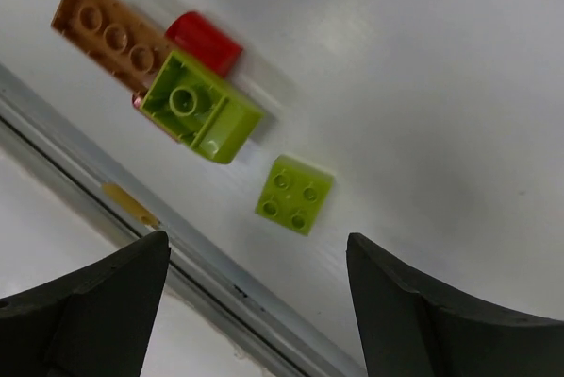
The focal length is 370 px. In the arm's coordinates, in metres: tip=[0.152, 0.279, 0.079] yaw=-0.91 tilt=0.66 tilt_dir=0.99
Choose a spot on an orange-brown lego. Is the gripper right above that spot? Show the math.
Orange-brown lego: at (118, 39)
Where the gripper would land: (281, 208)
Offset right in the picture ≈ -0.078 m
Offset up in the picture ≈ 0.084 m
Picture right, in the arm's axes = (cos(yaw), sin(yaw)) = (cos(-0.91), sin(-0.91)) = (0.614, -0.790)
Picture up, in the arm's axes = (-sin(yaw), cos(yaw)) = (0.790, 0.614)
Move = offset right × picture right + offset up × picture up = -0.078 × (0.614, -0.790) + 0.084 × (0.790, 0.614) = (0.018, 0.113) m
New position = tip + move = (0.152, 0.279) + (0.018, 0.113) = (0.170, 0.392) m
Distance to move = √(0.018² + 0.113²) = 0.114 m
Lined up (within 0.02 m)? 0.114 ≥ 0.02, so no
